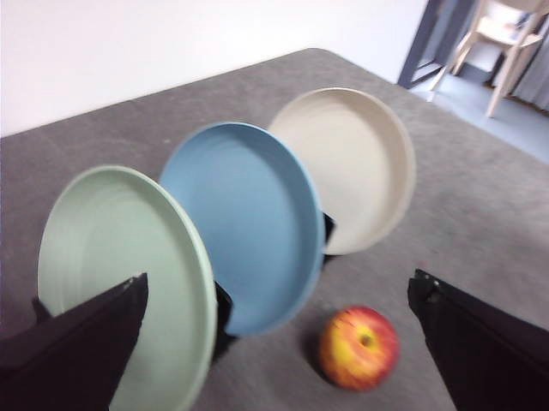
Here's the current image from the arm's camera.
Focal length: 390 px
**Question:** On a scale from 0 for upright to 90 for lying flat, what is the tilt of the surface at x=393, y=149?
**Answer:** 6 degrees

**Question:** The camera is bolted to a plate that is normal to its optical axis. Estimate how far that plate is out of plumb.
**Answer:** 43 degrees

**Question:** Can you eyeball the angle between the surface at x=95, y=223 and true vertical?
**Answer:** 28 degrees

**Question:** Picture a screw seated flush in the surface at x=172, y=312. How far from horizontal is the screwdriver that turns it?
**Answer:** 30 degrees

